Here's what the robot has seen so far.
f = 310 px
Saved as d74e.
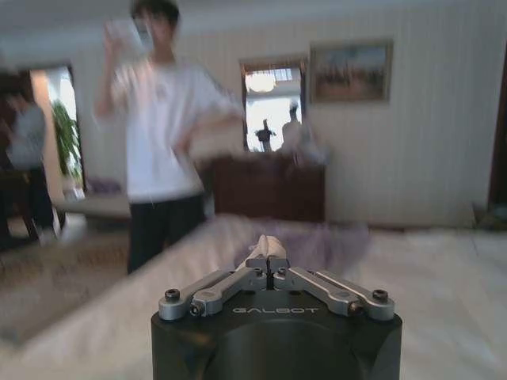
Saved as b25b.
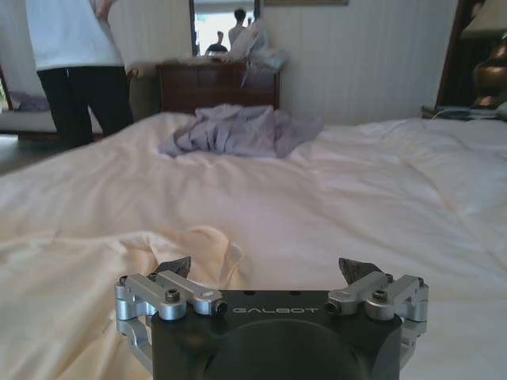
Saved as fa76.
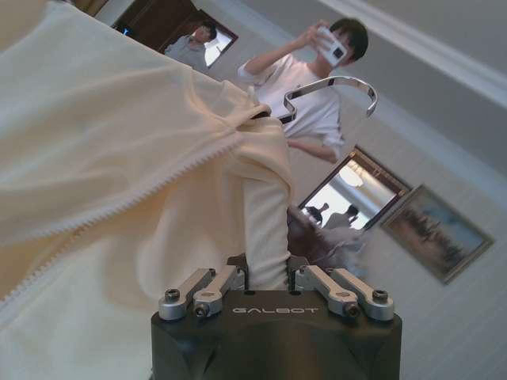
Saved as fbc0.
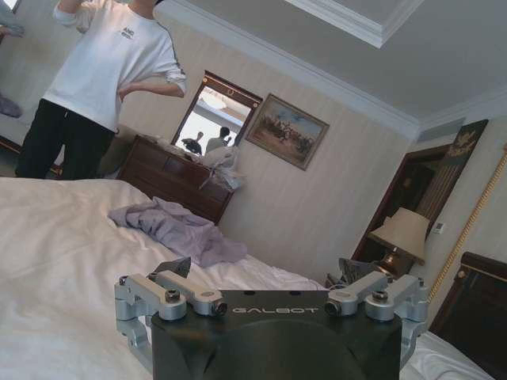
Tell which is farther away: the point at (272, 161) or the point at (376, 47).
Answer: The point at (272, 161)
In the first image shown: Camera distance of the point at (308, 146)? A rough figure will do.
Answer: 3.0 metres
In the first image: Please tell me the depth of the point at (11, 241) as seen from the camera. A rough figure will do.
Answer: 3.2 metres
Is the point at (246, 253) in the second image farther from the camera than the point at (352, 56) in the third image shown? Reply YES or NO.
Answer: NO
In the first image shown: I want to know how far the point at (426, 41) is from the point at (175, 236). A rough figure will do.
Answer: 3.0 metres
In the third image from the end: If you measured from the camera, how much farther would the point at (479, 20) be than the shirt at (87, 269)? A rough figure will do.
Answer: 1.4 metres
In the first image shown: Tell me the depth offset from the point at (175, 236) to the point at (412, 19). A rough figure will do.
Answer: 1.4 metres
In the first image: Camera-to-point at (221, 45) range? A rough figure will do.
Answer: 3.5 metres
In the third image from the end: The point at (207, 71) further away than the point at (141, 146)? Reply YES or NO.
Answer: YES
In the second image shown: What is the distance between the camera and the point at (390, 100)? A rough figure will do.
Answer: 3.1 metres
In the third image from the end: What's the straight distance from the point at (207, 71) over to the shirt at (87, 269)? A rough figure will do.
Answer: 2.7 metres
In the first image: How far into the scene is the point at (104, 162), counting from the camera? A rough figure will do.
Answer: 4.2 metres
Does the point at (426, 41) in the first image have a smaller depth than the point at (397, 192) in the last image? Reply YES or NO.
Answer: YES
